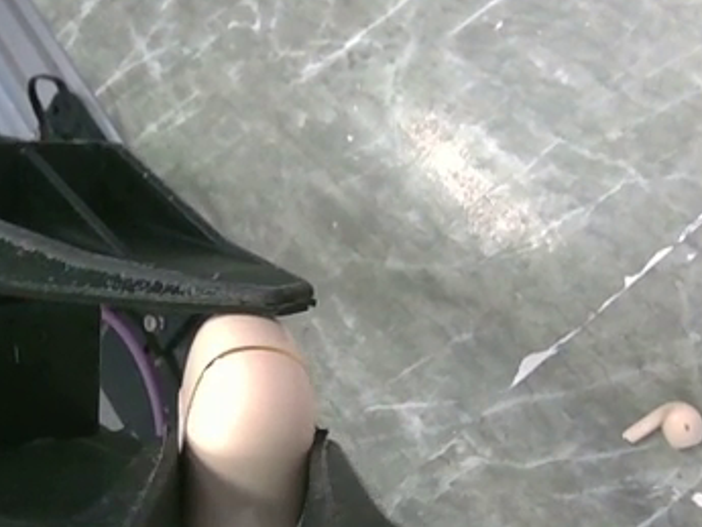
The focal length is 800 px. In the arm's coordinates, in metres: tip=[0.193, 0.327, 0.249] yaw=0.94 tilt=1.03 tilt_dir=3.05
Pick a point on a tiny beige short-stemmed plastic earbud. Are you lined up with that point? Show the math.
Tiny beige short-stemmed plastic earbud: pixel (668, 424)
Spot straight below the gripper: (642, 378)
Gap right in the picture ~ 0.013 m
Gap up in the picture ~ -0.016 m
Picture right, in the arm's axes = (cos(yaw), sin(yaw)) = (cos(0.94), sin(0.94)) = (0.590, 0.808)
Picture up, in the arm's axes = (-sin(yaw), cos(yaw)) = (-0.808, 0.590)
Move = gap right * picture right + gap up * picture up = 0.013 * (0.590, 0.808) + (-0.016) * (-0.808, 0.590) = (0.021, 0.001) m
Target = tip + move = (0.193, 0.327) + (0.021, 0.001) = (0.214, 0.328) m
Distance to move = sqrt(0.021**2 + 0.001**2) = 0.021 m
Lined up (within 0.02 m)? 0.021 >= 0.02, so no
